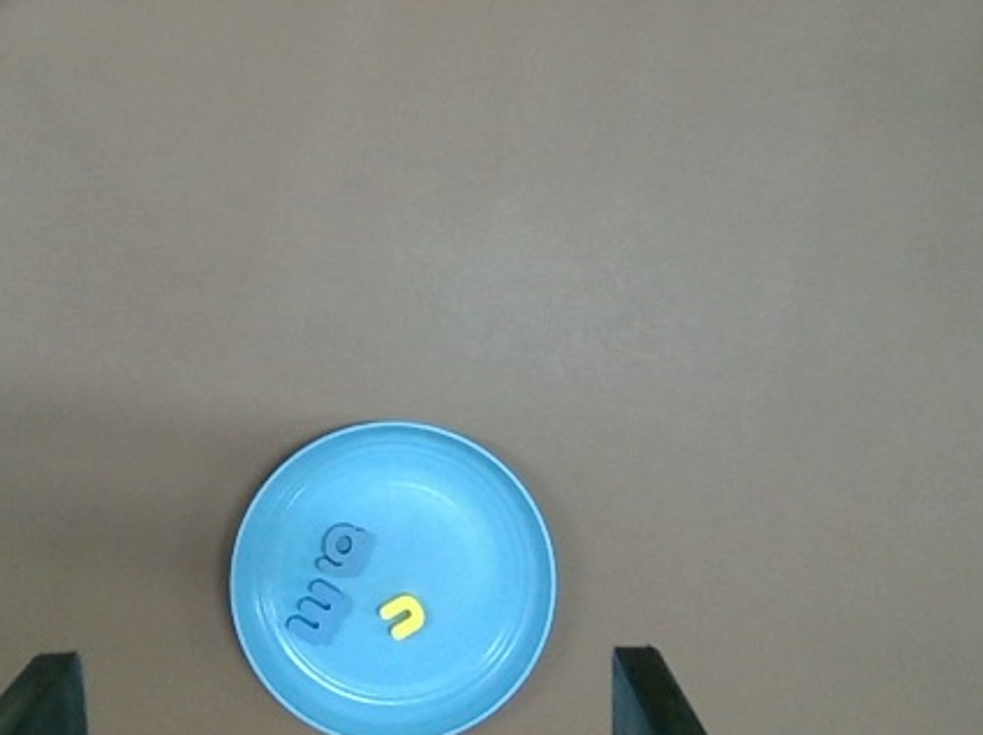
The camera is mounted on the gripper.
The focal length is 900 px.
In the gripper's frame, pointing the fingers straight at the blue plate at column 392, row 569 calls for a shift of 0.003 m right and 0.130 m down.
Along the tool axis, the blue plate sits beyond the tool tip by 0.381 m.
